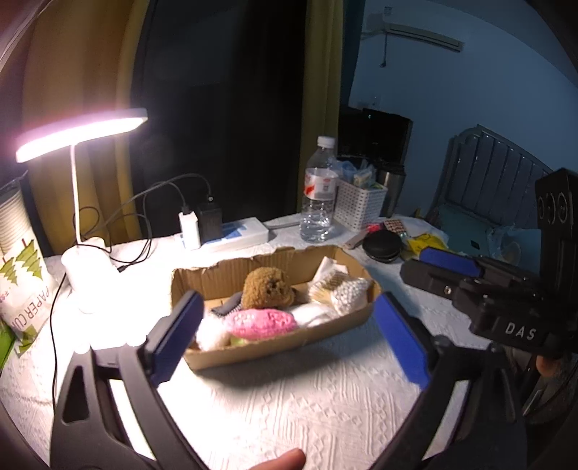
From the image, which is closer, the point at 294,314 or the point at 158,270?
the point at 294,314

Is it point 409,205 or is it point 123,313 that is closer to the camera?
point 123,313

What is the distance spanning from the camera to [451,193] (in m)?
1.650

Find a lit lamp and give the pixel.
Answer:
(77, 134)

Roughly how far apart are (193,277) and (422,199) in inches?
87.09

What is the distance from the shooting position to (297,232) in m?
0.519

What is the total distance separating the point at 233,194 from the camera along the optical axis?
0.961 m

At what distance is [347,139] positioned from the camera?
1601mm

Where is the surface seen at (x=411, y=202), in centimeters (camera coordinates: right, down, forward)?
(124.2, -30.9, 195.5)

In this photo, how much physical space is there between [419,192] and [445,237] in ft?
5.524

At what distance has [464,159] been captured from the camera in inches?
57.42

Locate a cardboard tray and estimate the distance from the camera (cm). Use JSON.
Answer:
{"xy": [340, 327], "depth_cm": 26.2}

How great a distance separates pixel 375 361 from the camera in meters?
0.245

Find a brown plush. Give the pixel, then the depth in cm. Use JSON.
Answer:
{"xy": [267, 287], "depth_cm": 26.4}

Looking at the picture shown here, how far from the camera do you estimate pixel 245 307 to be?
0.257 metres

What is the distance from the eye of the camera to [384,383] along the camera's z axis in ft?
0.709

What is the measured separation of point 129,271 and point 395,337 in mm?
414

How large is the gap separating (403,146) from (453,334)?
1.683m

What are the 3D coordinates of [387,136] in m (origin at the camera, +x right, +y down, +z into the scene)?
(0.837, -0.808, 1.577)
